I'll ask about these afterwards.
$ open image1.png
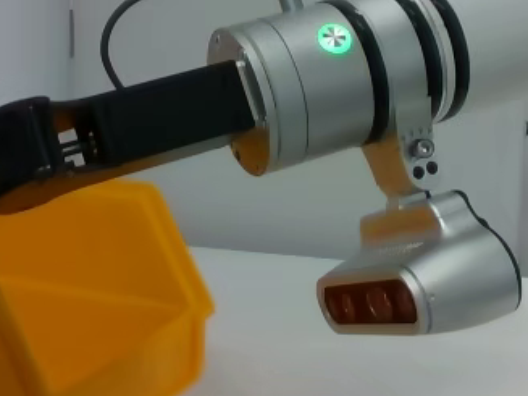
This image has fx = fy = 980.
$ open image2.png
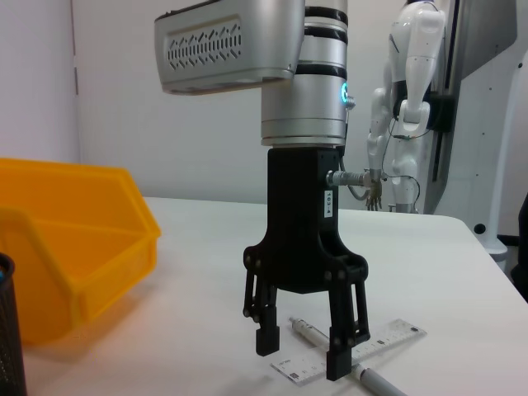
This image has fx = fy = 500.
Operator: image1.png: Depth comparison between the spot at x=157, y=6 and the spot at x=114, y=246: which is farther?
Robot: Probably the spot at x=157, y=6.
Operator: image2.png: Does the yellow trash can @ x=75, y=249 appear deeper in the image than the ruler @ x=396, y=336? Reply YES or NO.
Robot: YES
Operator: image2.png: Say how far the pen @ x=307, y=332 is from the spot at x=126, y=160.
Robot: I'd say 53.8 cm.
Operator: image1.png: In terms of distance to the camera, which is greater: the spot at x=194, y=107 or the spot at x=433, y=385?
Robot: the spot at x=433, y=385
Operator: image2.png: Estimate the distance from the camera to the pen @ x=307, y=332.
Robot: Its depth is about 42.1 cm.
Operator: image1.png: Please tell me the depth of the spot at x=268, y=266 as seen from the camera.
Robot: About 80.0 cm from the camera.
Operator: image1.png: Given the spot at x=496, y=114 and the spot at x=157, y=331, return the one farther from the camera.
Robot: The spot at x=496, y=114 is deeper.
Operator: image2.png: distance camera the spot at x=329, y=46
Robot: Maybe 28.6 cm.
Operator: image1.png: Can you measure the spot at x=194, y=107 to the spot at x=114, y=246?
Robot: It comes to 19.0 cm.
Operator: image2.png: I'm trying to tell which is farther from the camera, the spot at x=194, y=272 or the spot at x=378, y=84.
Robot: It's the spot at x=378, y=84.
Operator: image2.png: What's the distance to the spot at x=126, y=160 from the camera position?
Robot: The camera is 85.5 cm from the spot at x=126, y=160.
